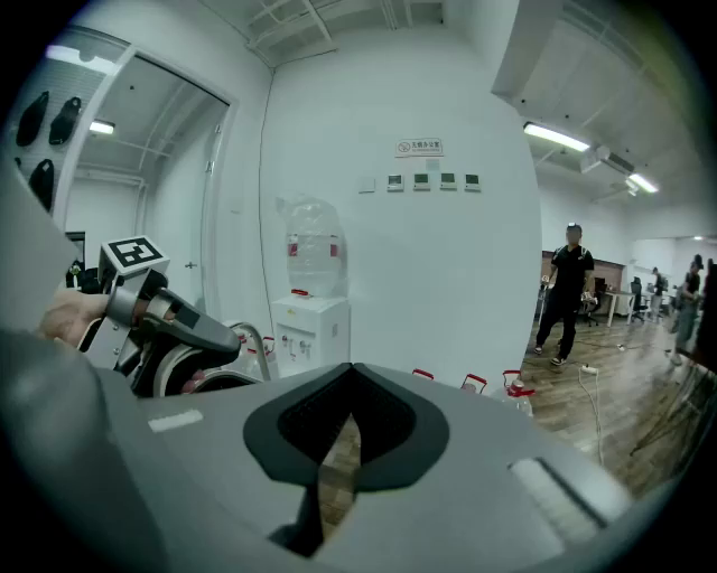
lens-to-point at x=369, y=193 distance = 82.7 cm.
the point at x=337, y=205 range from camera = 88.5 cm.
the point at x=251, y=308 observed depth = 113.5 cm.
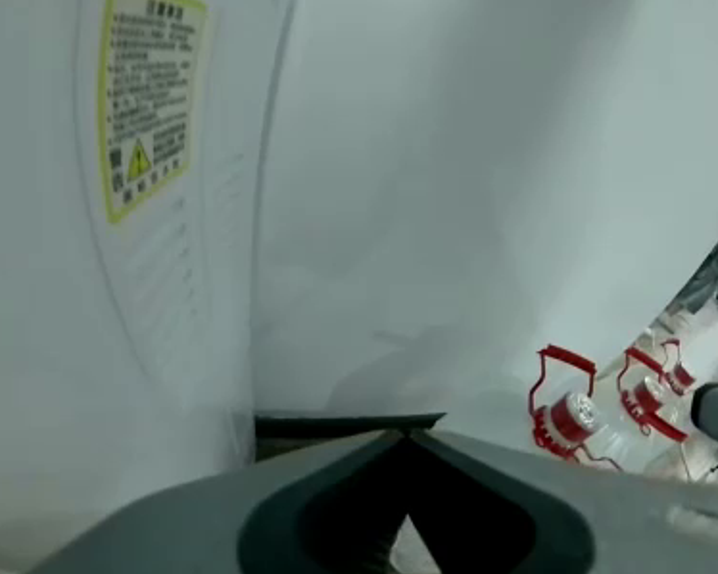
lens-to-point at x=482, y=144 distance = 26.2 cm.
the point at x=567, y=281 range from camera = 40.7 cm.
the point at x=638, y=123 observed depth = 23.8 cm.
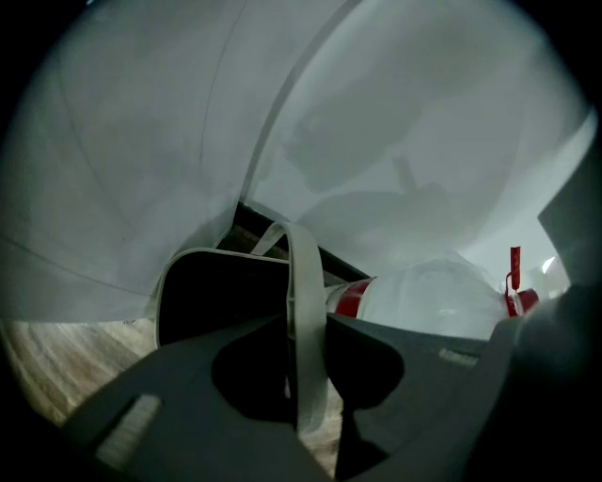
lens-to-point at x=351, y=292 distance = 26.7 cm.
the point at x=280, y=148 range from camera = 20.4 cm.
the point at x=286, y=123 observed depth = 17.0 cm.
